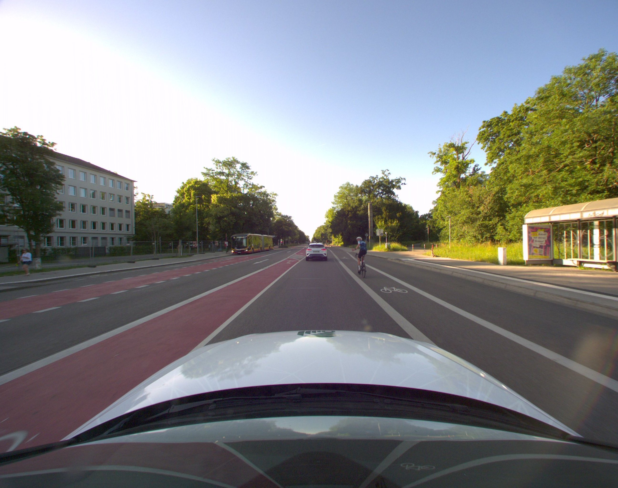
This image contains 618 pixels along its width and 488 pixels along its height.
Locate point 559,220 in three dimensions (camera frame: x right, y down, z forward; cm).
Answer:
(1128, -103, 1061)

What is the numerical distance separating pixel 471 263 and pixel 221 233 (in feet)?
156

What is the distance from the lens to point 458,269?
11272 mm

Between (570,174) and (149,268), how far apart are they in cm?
3702

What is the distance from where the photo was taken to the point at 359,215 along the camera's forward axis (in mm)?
66982

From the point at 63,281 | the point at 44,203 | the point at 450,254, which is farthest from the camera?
the point at 44,203

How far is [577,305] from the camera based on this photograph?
5.40 meters

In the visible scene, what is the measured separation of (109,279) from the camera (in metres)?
12.1

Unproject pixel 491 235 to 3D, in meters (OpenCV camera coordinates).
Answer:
(20.12, -0.80, 26.04)

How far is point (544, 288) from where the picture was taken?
6653 millimetres

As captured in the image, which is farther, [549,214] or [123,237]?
[123,237]

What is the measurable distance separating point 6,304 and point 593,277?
1906 centimetres

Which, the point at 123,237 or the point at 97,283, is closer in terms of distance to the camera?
the point at 97,283

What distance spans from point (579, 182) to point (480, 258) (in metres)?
12.0

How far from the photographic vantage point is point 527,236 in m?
12.2

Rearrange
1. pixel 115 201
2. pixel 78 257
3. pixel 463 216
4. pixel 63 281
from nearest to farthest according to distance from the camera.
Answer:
1. pixel 63 281
2. pixel 463 216
3. pixel 78 257
4. pixel 115 201

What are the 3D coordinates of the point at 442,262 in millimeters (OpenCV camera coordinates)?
(8471, 1276, 15154)

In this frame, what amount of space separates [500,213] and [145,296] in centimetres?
3217

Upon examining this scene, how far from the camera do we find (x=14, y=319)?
517 centimetres

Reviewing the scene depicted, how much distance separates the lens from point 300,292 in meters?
7.07

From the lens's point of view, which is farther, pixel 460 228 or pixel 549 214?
pixel 460 228

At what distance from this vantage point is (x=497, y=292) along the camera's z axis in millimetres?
6854

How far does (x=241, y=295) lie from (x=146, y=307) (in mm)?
2271
